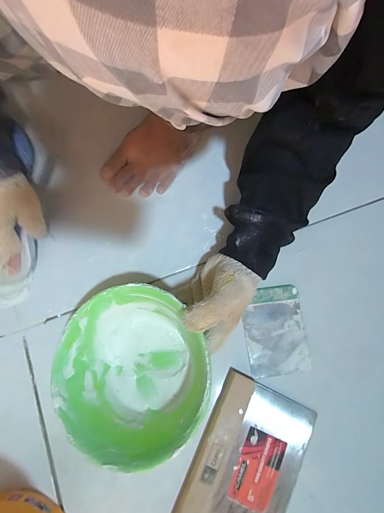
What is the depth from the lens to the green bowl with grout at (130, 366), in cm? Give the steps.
Opposite edges: (130, 283), (130, 472)
Real span across the view ~ 21.0 cm
Span in pixels = 472 - 283 = 189 px
Focal length ~ 270 px
Distance = focal length * real span / span in pixels = 270 * 21.0 / 189 = 30.0 cm
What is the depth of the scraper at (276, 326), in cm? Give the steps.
Opposite edges: (266, 287), (282, 375)
Real span across the view ~ 11.7 cm
Span in pixels = sqrt((282 - 266)**2 + (375 - 287)**2) = 89 px
Distance = focal length * real span / span in pixels = 270 * 11.7 / 89 = 35.5 cm
